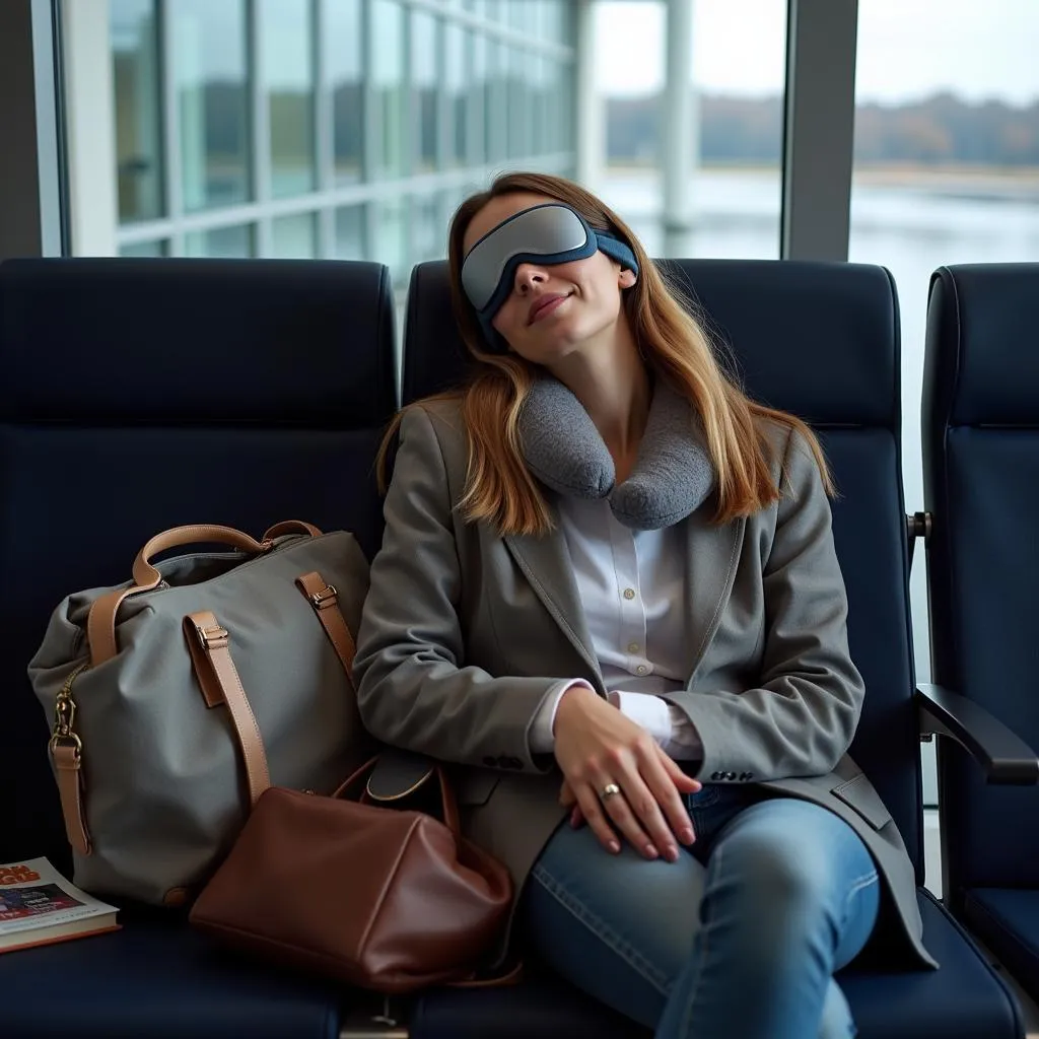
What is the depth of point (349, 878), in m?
1.28
